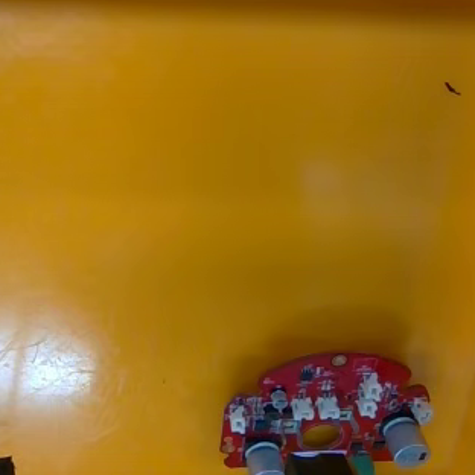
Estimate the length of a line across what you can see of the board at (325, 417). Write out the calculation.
True span ≈ 9.3 cm
Edges: (222, 436), (430, 399)
Apparent span = sqrt((430 - 222)^2 + (436 - 399)^2) = 211 px
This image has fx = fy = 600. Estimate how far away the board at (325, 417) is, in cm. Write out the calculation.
Depth = focal length * true span / apparent span = 600 * 9.3 / 211 = 26.4 cm
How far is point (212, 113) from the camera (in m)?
0.220
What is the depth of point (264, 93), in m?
0.218
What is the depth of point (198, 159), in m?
0.226
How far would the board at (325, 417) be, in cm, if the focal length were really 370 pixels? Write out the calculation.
Depth = focal length * true span / apparent span = 370 * 9.3 / 211 = 16.3 cm
